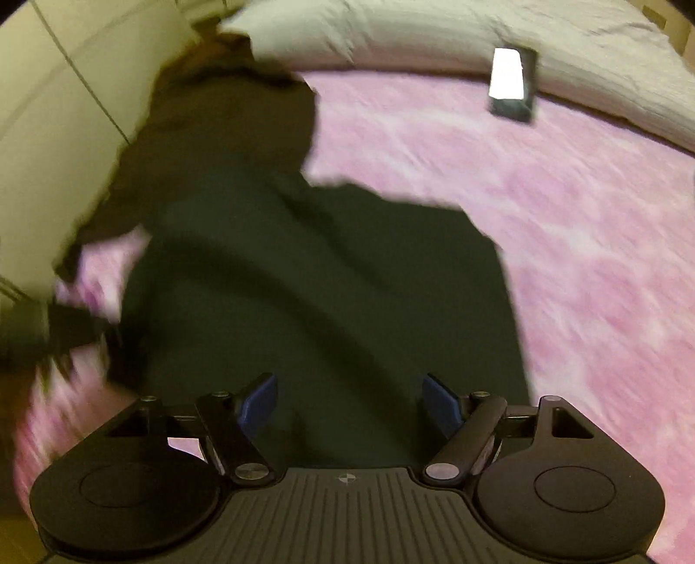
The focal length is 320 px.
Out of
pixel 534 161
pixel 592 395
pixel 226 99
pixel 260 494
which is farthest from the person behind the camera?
pixel 226 99

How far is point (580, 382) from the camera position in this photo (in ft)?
0.819

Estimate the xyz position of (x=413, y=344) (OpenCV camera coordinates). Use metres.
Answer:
(0.057, 0.035, 0.257)

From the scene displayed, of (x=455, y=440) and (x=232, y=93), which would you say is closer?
(x=455, y=440)

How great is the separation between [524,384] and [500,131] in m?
0.360

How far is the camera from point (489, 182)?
35.4 centimetres

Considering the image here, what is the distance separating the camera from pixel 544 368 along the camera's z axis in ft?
0.860

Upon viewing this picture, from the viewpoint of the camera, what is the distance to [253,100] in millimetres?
454

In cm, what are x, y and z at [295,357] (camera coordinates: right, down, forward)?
(-3.7, 4.5, 25.7)

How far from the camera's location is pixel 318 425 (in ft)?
0.782

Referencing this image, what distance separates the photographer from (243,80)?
1.563 ft

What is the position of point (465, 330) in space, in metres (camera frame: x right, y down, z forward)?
(0.104, 0.025, 0.260)

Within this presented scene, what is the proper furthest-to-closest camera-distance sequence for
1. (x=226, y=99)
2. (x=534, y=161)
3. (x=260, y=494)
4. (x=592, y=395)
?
(x=226, y=99) > (x=534, y=161) > (x=592, y=395) > (x=260, y=494)

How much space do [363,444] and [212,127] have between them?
471 mm

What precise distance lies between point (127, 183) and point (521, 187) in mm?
558

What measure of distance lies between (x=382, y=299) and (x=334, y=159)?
22.4 centimetres

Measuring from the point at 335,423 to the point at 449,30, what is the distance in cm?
62.1

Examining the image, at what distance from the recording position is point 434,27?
1.299 ft

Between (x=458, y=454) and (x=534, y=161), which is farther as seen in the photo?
(x=534, y=161)

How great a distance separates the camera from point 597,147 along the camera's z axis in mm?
367

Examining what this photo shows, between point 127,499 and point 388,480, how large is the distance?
0.165ft

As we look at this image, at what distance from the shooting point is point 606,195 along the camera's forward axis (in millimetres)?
330
